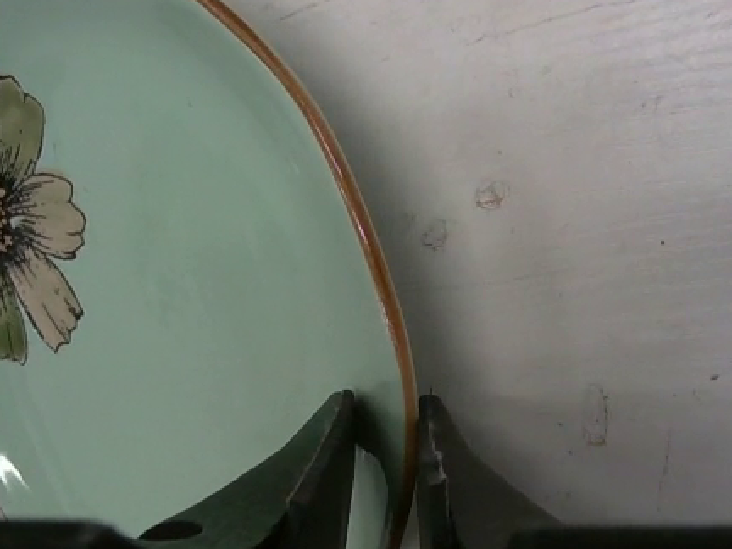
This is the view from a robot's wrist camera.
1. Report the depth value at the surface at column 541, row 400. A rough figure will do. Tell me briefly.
About 14 centimetres.
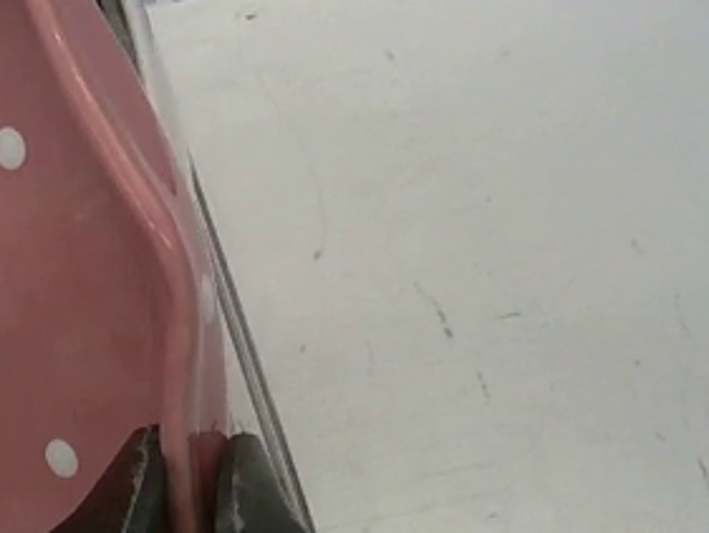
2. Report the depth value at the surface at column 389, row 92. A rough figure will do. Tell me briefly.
About 54 centimetres.
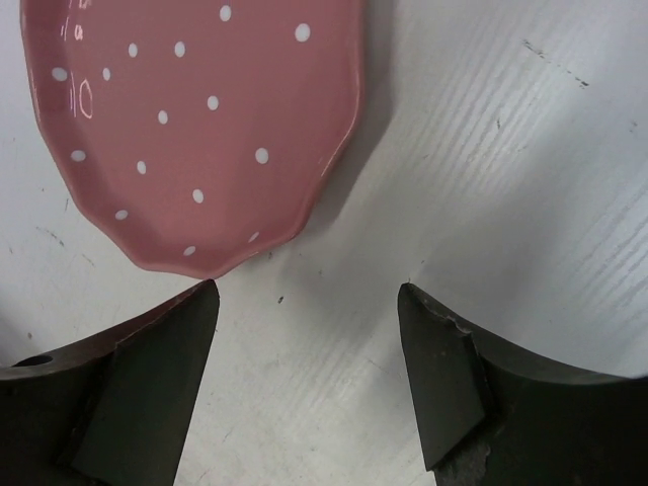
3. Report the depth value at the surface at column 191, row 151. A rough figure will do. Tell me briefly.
About 19 centimetres.
